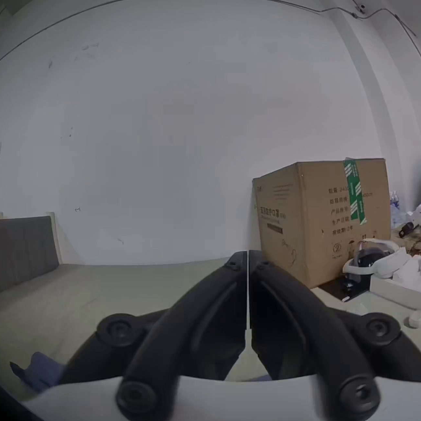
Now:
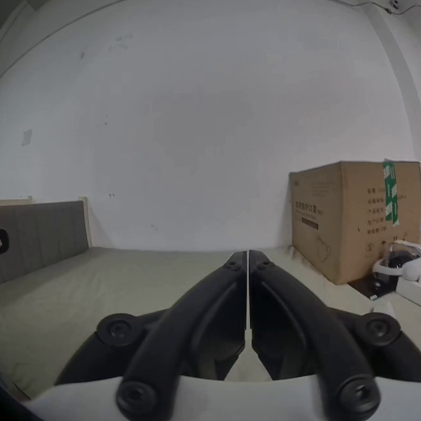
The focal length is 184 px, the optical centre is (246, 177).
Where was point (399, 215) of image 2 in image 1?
[366, 213]
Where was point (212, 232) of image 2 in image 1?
[178, 243]
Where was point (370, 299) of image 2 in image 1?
[342, 301]
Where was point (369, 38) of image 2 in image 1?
[333, 43]
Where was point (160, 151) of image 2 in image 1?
[122, 163]
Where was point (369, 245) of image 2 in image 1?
[336, 246]
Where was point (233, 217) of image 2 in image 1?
[198, 227]
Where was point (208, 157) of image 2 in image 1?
[170, 167]
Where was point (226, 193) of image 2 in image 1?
[190, 202]
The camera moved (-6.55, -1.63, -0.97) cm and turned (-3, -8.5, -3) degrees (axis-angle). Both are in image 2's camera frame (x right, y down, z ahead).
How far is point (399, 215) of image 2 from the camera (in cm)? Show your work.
Match in image 1: (366, 213)
Lens distortion: too large to triangulate
Estimated depth ≈ 62.6 cm
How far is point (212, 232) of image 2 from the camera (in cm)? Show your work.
Match in image 1: (178, 243)
Lens distortion: too large to triangulate
Estimated depth ≈ 115.5 cm
